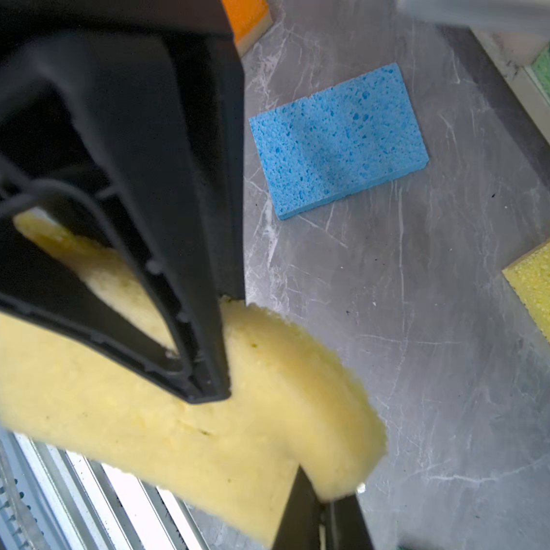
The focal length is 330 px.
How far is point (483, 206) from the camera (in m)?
0.251
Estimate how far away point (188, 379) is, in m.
0.084
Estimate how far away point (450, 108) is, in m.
0.256
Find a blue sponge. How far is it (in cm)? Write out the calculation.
Pixel: (338, 142)
Endpoints: (263, 168), (414, 114)
Size in the image = sqrt((414 - 263)^2 + (168 - 114)^2) = 160 px
True size: about 11.9 cm
Distance from the camera = focal length * true size / size in the image = 330 * 11.9 / 160 = 24.5 cm
